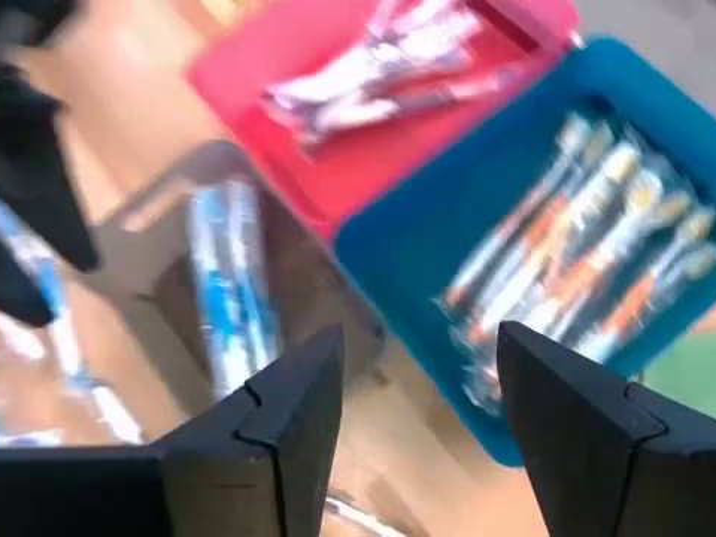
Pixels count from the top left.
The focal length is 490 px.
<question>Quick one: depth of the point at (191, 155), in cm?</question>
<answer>Maybe 35.0 cm.</answer>
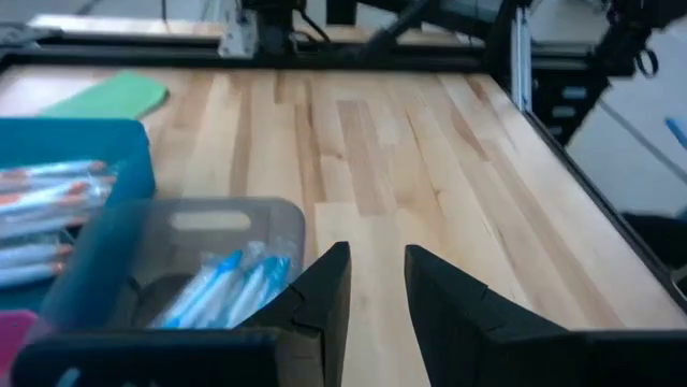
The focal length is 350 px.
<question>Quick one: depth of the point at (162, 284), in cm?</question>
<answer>Maybe 27.7 cm.</answer>
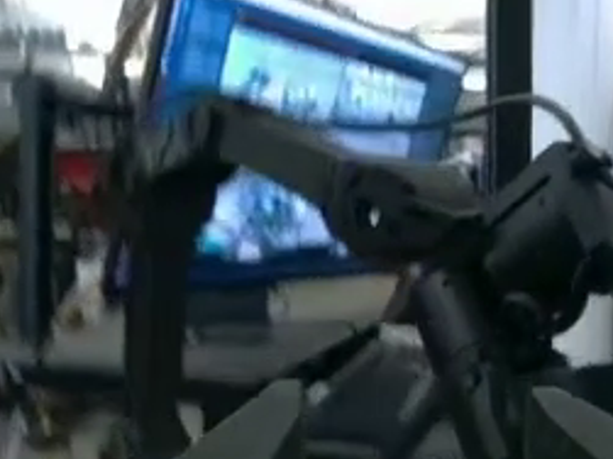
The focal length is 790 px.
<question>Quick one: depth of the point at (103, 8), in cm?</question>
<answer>Maybe 506.3 cm.</answer>
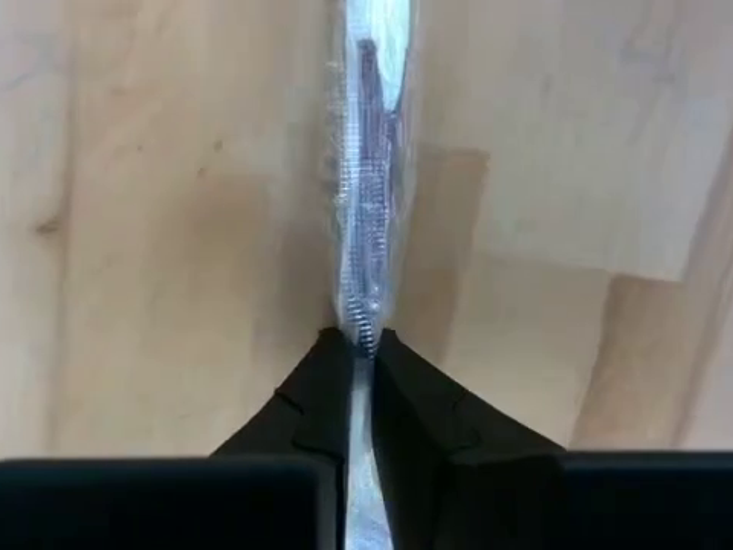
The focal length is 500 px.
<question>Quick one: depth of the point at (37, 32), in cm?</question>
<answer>Maybe 9.5 cm.</answer>
